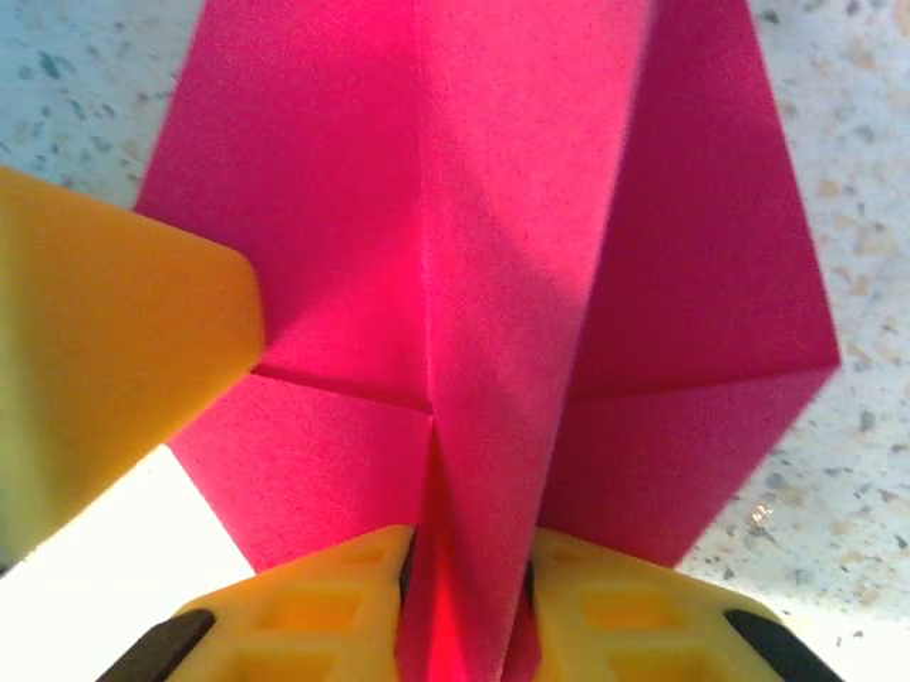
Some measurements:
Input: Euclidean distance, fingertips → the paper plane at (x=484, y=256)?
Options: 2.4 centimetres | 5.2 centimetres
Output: 5.2 centimetres
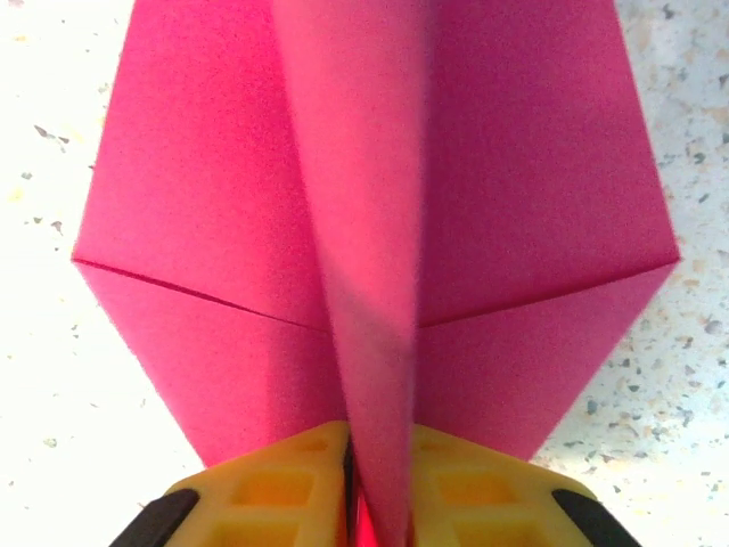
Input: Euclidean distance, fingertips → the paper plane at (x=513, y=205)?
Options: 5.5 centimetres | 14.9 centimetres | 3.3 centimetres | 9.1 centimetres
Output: 5.5 centimetres
